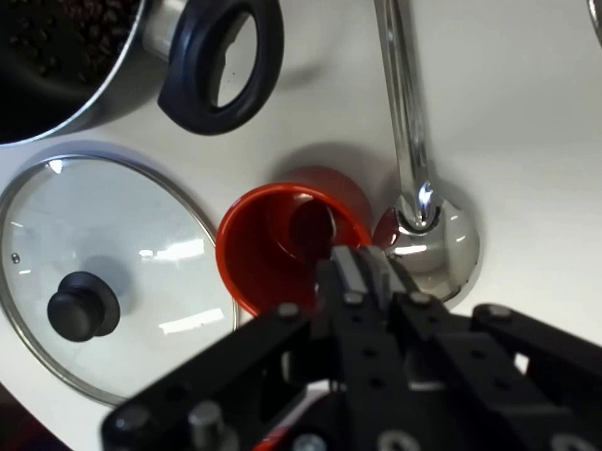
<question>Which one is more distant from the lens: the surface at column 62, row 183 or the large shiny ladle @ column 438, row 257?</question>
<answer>The surface at column 62, row 183</answer>
